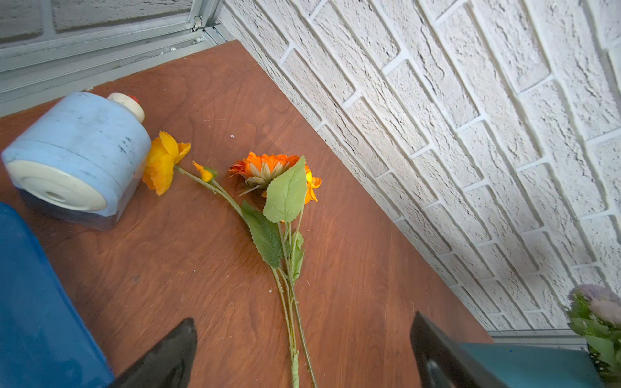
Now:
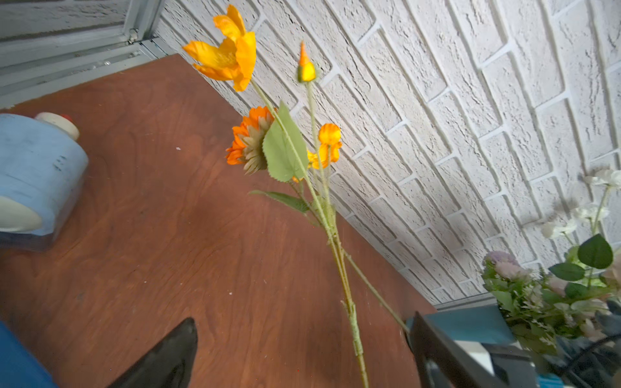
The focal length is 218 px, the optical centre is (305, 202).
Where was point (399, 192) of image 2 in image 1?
[464, 199]
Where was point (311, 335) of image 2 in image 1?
[352, 347]
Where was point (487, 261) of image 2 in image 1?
[577, 295]
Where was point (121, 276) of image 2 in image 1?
[173, 262]
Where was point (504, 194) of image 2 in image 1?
[611, 214]
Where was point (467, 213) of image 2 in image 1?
[552, 232]
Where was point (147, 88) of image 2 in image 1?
[207, 74]
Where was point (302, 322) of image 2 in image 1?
[344, 331]
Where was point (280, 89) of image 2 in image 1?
[337, 76]
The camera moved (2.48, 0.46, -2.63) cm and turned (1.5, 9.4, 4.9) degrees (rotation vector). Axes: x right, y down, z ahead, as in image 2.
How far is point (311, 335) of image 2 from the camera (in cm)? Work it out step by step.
In image 1: (352, 347)
Lens distortion: small, but non-square pixels can throw off triangulation
Depth ~ 35.4 cm
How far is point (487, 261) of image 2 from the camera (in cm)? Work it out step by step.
In image 1: (577, 295)
Lens distortion: small
Corrected for the turn = (577, 295) rotated by (-1.5, -9.4, -4.9) degrees = (508, 267)
Shift in x = 508 - 487 = 21 px
Pixels from centre = 508 - 305 = 203 px
Depth = (focal length * move right - pixels from centre * move ahead) / shift = (218 * 2.48 - 203 * (-2.63)) / 21 = (540.64 - (-533.89)) / 21 = 1074.53 / 21 = 51.2 cm
